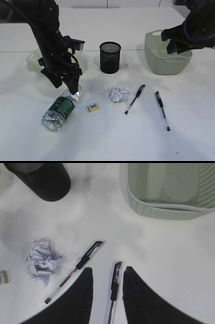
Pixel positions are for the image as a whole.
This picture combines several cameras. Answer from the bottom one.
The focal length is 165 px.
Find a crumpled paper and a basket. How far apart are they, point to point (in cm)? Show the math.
Crumpled paper: at (42, 258), depth ≈ 29.0 cm
Basket: at (168, 210), depth ≈ 24.4 cm
Offset across the image ≈ 21.8 cm
Depth offset = 29.0 - 24.4 = 4.6 cm
Total distance = √(offset across the image² + depth offset²) = √(21.8² + 4.6²) = 22.3 cm
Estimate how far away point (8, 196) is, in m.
0.360
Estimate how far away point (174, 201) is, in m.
0.324
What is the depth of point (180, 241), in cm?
30.8
